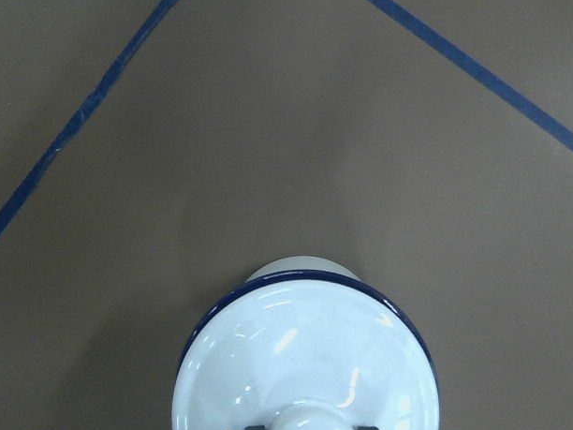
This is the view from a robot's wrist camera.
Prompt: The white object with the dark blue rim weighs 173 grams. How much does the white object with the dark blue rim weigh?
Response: It weighs 173 grams.

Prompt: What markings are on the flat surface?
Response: There are dark blue lines running diagonally across it.

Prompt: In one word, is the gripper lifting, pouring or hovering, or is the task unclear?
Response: Unclear

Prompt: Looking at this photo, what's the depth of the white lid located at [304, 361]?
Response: 16.1 centimeters

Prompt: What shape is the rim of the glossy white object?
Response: Round, like a circle

